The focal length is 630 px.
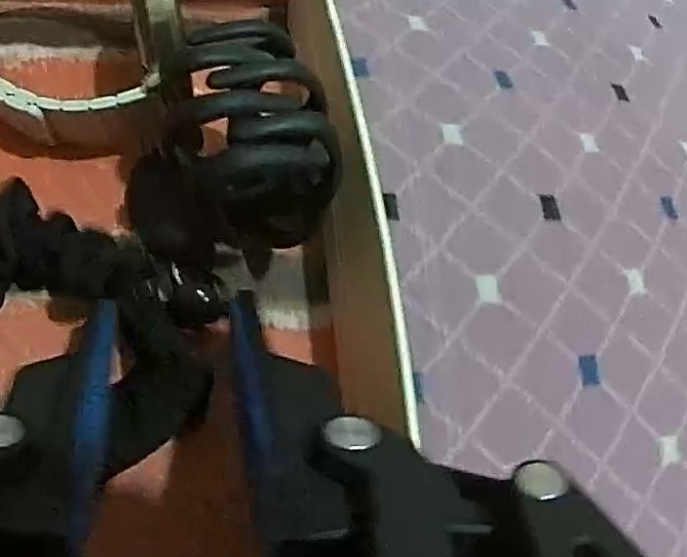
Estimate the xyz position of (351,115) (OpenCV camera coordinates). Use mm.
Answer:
(2, -36, 140)

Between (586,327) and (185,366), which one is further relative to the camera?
(586,327)

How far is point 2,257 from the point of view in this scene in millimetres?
115

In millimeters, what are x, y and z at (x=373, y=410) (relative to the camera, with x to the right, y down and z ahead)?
(7, 25, 121)

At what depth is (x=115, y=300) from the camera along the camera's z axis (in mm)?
119

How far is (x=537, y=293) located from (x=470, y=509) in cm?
10.4

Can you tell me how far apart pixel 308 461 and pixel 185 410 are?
0.050 m

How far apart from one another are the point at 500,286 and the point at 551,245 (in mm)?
24

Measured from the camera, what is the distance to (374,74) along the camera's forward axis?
7.55 inches

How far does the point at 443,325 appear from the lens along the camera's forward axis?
157mm

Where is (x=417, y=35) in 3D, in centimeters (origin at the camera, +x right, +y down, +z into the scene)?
(2.8, -8.0, 20.5)

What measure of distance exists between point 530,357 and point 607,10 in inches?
6.81

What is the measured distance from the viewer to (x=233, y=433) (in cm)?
13.1

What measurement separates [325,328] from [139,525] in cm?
6.0

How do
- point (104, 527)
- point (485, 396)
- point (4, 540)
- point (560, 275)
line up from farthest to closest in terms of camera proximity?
1. point (560, 275)
2. point (485, 396)
3. point (104, 527)
4. point (4, 540)

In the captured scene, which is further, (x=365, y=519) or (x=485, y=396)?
(x=485, y=396)

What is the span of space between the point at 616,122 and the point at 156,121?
0.527 ft

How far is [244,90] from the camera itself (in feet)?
0.373

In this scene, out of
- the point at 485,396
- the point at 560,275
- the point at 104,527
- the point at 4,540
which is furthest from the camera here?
the point at 560,275

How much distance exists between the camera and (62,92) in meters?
0.157

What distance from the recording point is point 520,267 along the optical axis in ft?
0.561

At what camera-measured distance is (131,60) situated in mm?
168

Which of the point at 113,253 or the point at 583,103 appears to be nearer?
the point at 113,253
